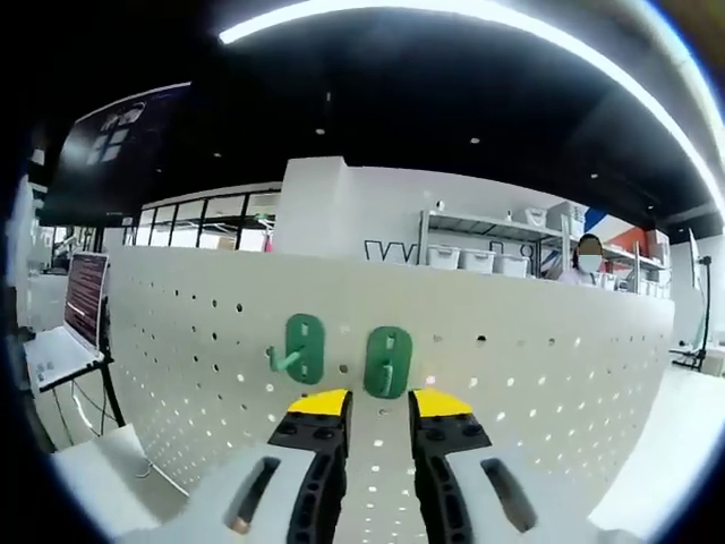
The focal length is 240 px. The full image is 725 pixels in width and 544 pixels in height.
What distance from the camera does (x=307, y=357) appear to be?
0.439 ft

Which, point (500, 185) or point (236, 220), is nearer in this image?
point (500, 185)

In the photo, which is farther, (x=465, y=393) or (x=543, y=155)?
(x=543, y=155)

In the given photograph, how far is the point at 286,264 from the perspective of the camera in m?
0.138

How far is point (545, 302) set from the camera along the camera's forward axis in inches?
4.74

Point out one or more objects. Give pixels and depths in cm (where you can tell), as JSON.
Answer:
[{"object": "person", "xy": [587, 258]}, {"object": "laptop", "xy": [82, 323]}, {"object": "pegboard", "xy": [544, 374], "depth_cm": 11.8}]

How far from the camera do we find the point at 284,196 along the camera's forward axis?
103.10 inches

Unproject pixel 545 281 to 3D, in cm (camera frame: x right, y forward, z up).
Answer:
(10.4, 12.1, -0.2)

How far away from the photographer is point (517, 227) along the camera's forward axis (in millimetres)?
2046

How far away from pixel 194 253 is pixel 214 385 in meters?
0.106

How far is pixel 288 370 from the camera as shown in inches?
5.33

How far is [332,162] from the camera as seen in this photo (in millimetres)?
2617

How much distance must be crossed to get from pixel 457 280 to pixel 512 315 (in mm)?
41

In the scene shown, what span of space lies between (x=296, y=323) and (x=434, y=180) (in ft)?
9.527

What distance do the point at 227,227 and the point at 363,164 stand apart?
253.5 centimetres

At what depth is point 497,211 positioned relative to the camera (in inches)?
101.29

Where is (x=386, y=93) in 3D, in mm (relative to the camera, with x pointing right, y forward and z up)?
(92, 1657, 1638)

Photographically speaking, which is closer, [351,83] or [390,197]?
[351,83]
